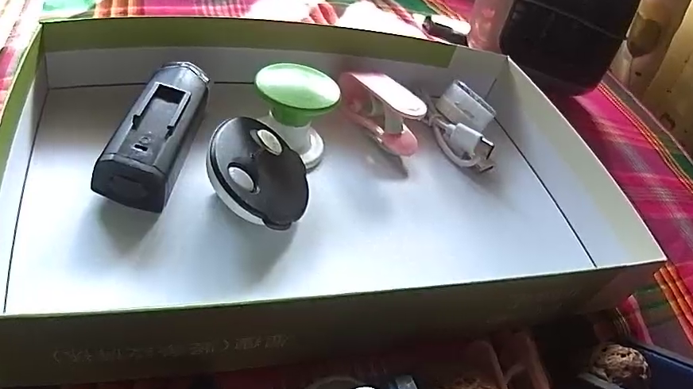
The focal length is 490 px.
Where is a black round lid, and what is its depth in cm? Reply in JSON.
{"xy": [256, 182], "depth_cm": 15.5}
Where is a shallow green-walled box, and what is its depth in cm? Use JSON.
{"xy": [175, 340], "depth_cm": 11.1}
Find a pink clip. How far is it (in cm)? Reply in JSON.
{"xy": [381, 110], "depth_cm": 20.5}
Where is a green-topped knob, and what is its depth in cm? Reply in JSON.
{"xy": [294, 98], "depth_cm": 16.9}
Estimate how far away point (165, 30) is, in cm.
18.7
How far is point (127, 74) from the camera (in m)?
0.20
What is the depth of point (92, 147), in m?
0.17
